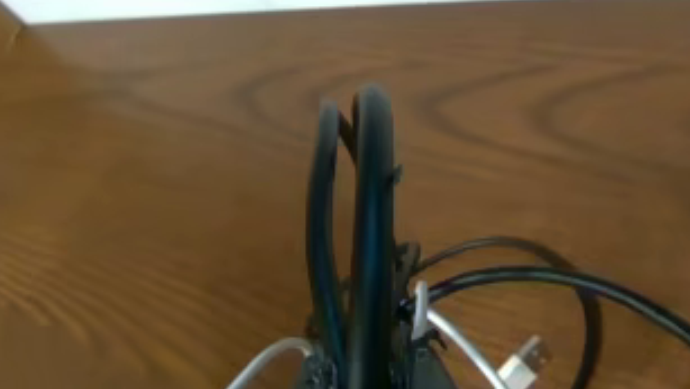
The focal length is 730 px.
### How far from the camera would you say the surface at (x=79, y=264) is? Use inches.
25.4

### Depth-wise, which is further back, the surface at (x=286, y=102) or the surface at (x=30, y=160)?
surface at (x=30, y=160)

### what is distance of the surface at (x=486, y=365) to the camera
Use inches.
15.5

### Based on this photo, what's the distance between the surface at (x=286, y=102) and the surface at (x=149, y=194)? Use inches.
5.9

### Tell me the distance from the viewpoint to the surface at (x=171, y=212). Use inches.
24.4

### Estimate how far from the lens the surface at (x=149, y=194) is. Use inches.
25.6

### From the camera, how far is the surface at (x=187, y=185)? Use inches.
24.8

